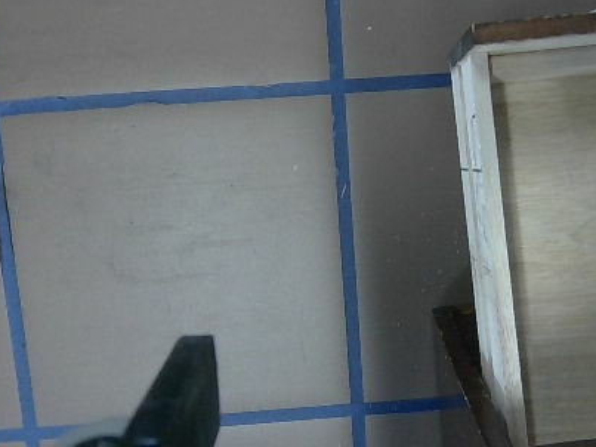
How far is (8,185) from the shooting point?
50.3 centimetres

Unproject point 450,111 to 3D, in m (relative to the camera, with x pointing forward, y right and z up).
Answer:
(0.471, 0.106, 0.078)

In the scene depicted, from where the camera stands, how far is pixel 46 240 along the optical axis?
20.02 inches

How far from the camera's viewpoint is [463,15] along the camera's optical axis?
45.8cm

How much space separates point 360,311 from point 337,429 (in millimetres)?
91

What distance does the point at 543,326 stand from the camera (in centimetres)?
36.7

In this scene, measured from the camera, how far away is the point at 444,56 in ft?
1.522

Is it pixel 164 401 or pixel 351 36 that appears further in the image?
pixel 351 36

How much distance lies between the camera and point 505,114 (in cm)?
36.1

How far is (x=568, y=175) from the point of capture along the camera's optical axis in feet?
1.180

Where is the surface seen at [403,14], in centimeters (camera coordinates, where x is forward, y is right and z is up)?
(46.1, 7.1, 14.3)

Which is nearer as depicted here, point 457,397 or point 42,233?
point 457,397

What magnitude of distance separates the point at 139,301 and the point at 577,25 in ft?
1.158

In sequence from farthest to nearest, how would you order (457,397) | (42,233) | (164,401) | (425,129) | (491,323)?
(42,233) → (425,129) → (457,397) → (491,323) → (164,401)

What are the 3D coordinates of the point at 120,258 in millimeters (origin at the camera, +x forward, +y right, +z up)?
(507, -124, -24)

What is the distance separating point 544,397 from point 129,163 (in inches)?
12.21

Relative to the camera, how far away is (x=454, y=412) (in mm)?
467

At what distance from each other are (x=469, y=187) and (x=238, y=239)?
19.1cm

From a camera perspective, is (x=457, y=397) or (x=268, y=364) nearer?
(x=457, y=397)

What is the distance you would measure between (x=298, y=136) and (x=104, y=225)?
0.149 meters

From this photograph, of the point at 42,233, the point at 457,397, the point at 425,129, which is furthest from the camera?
the point at 42,233

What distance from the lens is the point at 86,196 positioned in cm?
50.0

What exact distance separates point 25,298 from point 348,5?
306 mm
